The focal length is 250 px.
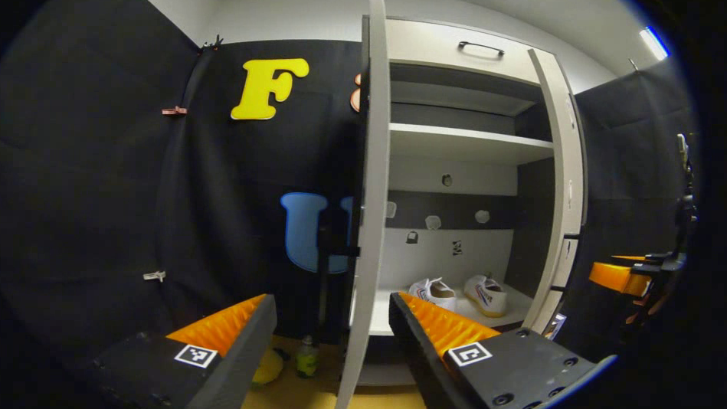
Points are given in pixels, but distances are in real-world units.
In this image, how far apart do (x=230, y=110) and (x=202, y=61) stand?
14.26 inches

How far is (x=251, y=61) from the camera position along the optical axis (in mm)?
807

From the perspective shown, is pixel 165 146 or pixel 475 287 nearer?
pixel 475 287

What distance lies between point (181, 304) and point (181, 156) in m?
0.653

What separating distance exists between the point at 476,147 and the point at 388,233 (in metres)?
0.344

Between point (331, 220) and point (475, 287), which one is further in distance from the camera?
point (331, 220)

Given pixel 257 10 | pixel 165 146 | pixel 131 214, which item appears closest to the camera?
pixel 131 214

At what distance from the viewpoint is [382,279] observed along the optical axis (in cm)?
68.2

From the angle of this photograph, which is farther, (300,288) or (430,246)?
(300,288)

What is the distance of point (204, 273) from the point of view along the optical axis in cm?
77.0

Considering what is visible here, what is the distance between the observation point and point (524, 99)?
51.5cm

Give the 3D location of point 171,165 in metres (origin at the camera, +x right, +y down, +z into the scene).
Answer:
(-0.689, -0.146, 0.674)

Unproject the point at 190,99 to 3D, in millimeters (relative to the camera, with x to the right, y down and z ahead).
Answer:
(-692, -471, 722)

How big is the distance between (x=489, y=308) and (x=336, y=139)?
0.779 m

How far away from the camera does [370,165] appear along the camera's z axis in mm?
161

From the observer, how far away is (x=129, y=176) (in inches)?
20.02

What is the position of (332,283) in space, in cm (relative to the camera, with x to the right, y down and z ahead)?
(-10.7, 34.2, 87.8)

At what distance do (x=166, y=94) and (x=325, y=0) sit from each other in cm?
99.5

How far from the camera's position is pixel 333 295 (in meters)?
0.874

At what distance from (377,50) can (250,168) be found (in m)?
0.789

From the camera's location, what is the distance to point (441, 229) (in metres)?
0.685

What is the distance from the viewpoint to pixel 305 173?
33.72 inches

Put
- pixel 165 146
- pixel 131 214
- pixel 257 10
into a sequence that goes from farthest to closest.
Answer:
pixel 257 10
pixel 165 146
pixel 131 214
